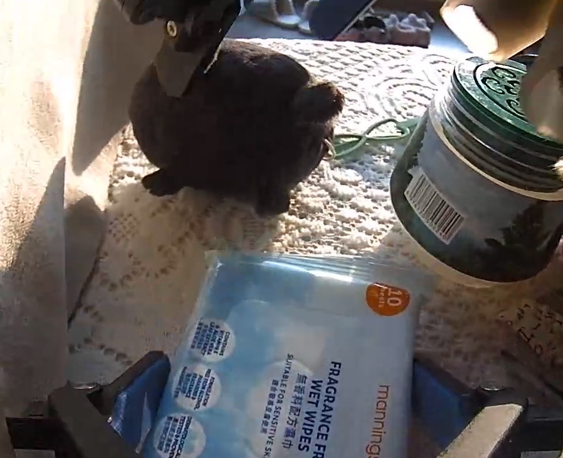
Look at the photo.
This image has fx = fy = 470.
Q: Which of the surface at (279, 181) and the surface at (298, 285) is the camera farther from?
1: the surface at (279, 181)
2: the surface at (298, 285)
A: 1
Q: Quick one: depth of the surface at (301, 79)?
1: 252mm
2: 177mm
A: 2
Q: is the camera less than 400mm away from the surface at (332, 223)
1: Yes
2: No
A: 1
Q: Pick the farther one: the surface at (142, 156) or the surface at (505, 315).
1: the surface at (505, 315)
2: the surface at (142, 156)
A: 2
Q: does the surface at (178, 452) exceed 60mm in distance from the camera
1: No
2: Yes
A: 2
